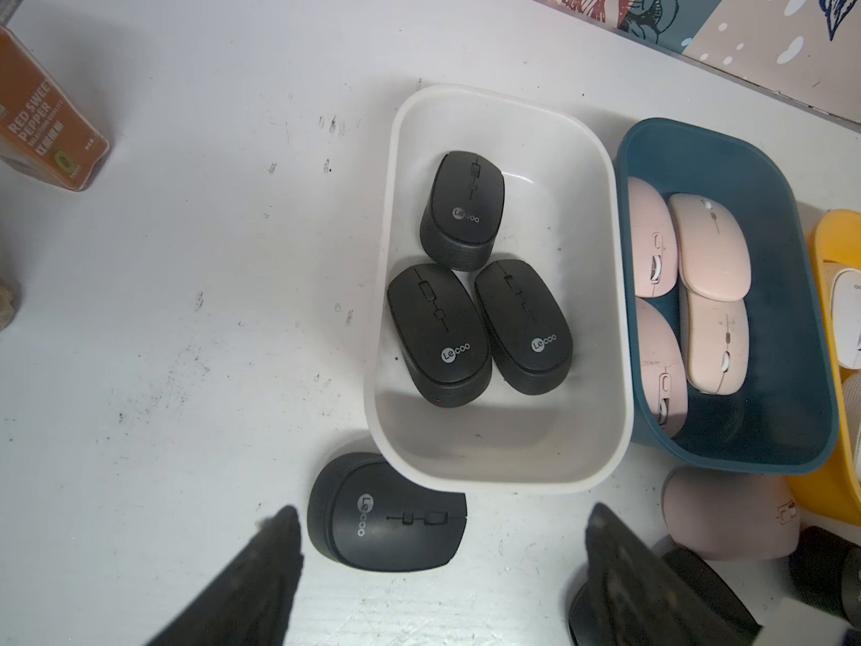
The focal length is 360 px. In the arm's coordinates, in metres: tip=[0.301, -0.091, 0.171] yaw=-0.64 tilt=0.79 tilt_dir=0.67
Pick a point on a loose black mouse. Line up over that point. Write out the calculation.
Loose black mouse: at (385, 518)
Spot straight below the gripper: (388, 470)
Error right in the image ≈ -0.001 m
Error up in the image ≈ -0.023 m
Image right, in the arm's axes = (cos(yaw), sin(yaw)) = (cos(-0.64), sin(-0.64)) = (0.802, -0.597)
Image up, in the arm's axes = (-sin(yaw), cos(yaw)) = (0.597, 0.802)
Move = error right * image right + error up * image up = -0.001 * (0.802, -0.597) + (-0.023) * (0.597, 0.802) = (-0.015, -0.018) m
Goal = tip + move = (0.301, -0.091) + (-0.015, -0.018) = (0.286, -0.109) m
Length of the move = sqrt((-0.015)^2 + (-0.018)^2) = 0.023 m
Lined up before moving (within 0.02 m)? 0.023 >= 0.02, so no
